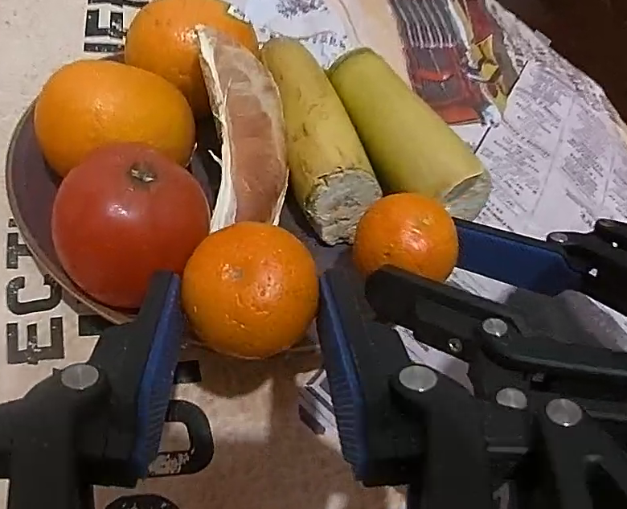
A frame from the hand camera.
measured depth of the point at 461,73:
31.3 cm
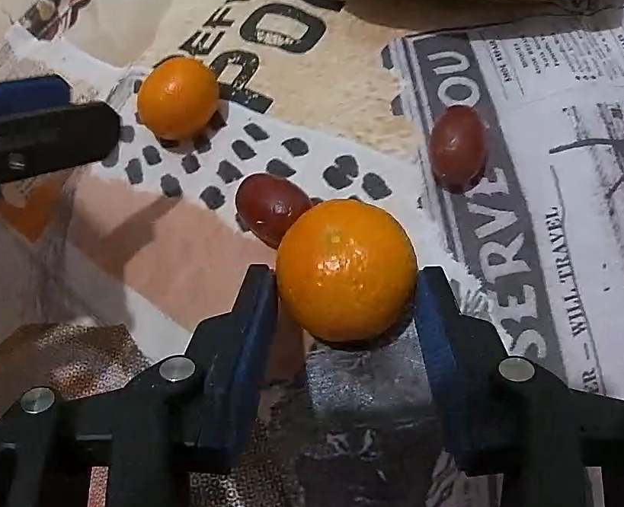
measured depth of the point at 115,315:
14.6 cm
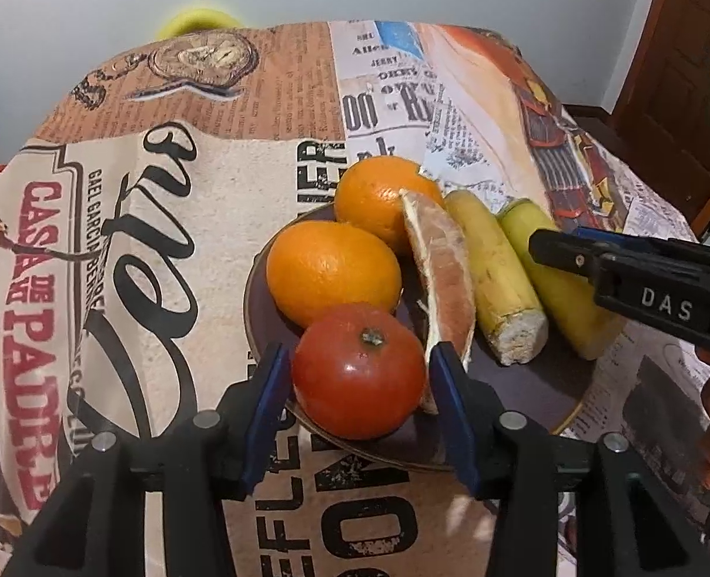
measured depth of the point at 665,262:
9.7 cm
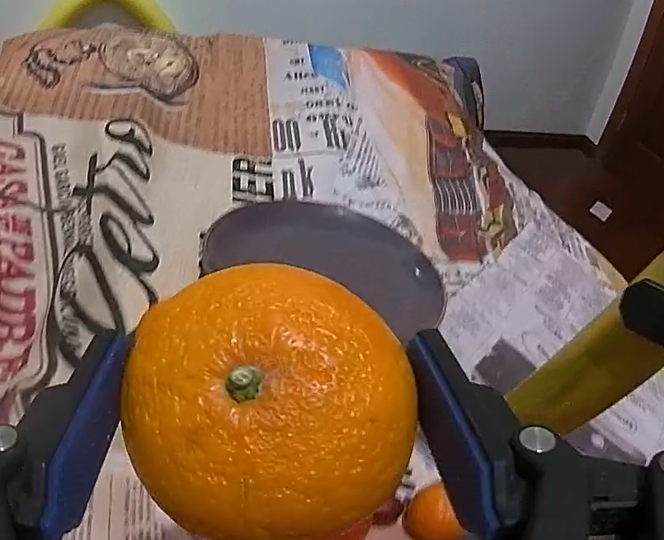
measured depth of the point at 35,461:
6.8 cm
